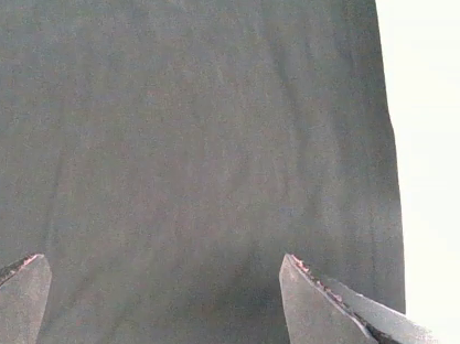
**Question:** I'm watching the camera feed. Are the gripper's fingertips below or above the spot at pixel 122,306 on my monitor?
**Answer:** above

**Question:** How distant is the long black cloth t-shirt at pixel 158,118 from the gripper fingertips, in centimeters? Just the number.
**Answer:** 19.3

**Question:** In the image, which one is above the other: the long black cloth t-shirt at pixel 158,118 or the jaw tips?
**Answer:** the long black cloth t-shirt at pixel 158,118

